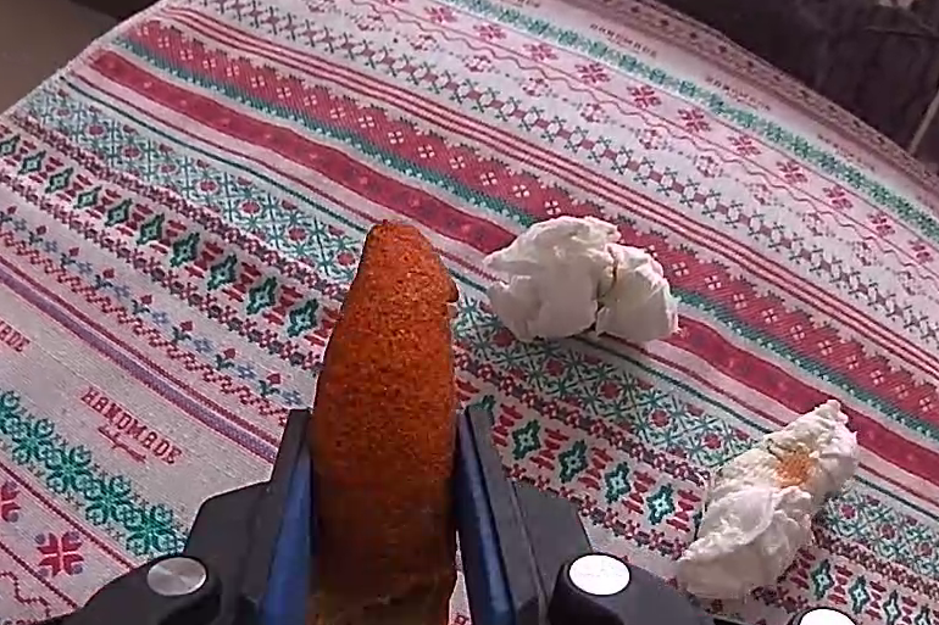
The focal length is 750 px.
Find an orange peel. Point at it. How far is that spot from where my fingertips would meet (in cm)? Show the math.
Where the fingertips would meet: at (386, 447), depth ~ 13.1 cm
Orange peel: at (385, 420), depth ~ 10.3 cm
Ahead = object depth - fingertip depth = 10.3 - 13.1 = -2.8 cm
Right of the fingertips ~ 0.0 cm
Down from the fingertips ~ -1.1 cm
Straight-line distance = sqrt(ahead**2 + right**2 + down**2) = sqrt((-2.8)**2 + 0.0**2 + (-1.1)**2) = 3.0 cm
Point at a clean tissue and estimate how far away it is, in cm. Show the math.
Location: (581, 280)
Edges: (491, 276), (669, 284)
Apparent size = sqrt((669 - 491)**2 + (284 - 276)**2) = 178 px
Physical size ~ 6.4 cm
Distance from the camera = focal length * physical size / apparent size = 750 * 6.4 / 178 = 27.0 cm
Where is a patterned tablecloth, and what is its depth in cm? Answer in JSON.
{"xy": [14, 396], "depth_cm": 23.3}
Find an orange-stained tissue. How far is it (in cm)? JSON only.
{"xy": [770, 500], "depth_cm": 20.5}
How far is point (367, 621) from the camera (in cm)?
10.5
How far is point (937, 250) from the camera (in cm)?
31.9
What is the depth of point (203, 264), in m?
0.28
